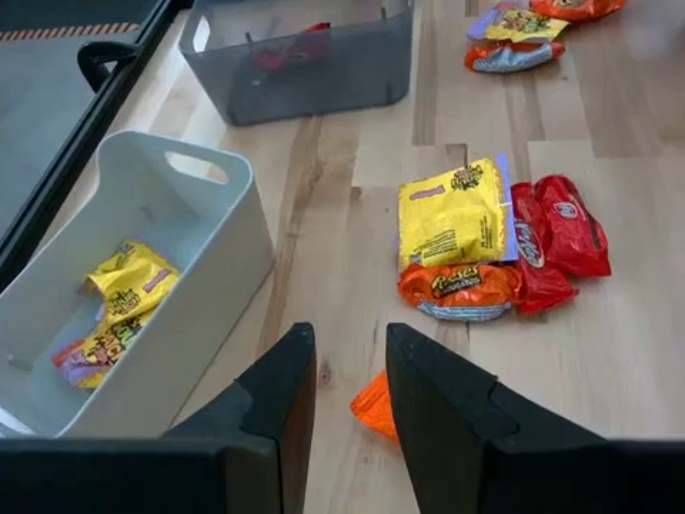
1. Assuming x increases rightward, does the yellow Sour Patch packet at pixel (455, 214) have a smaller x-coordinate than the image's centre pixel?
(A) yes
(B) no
B
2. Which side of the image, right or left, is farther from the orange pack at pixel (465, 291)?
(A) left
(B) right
A
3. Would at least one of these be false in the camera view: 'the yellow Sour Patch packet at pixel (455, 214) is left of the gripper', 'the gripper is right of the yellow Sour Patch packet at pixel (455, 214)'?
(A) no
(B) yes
B
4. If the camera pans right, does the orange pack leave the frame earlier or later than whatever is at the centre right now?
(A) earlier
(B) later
B
